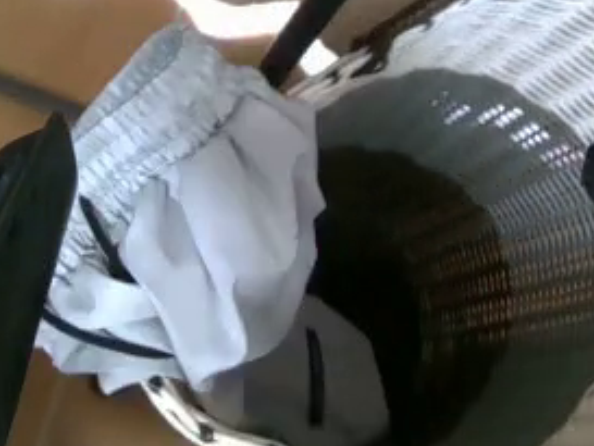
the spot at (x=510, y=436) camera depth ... 0.620 m
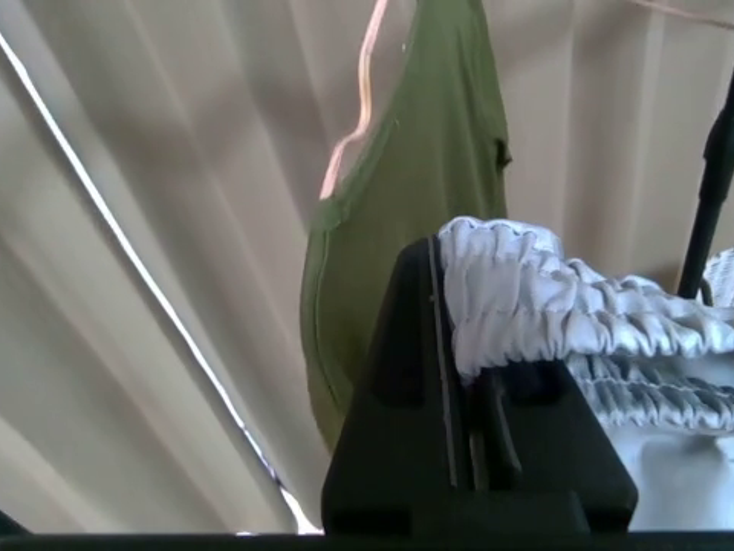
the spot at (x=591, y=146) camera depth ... 0.674 m
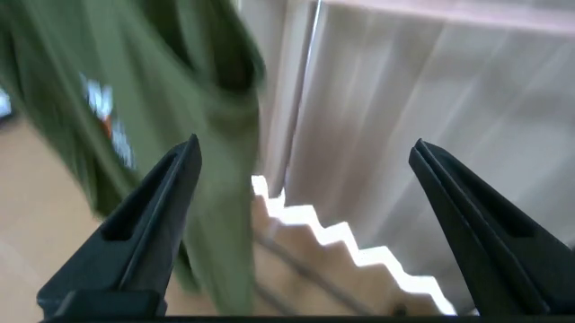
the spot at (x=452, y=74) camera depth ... 0.550 m
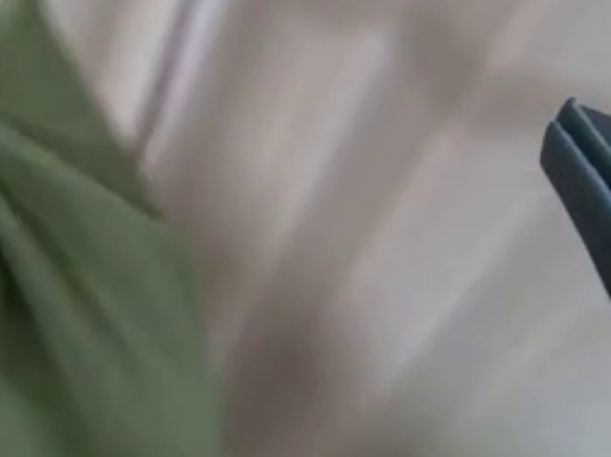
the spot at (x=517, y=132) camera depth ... 0.653 m
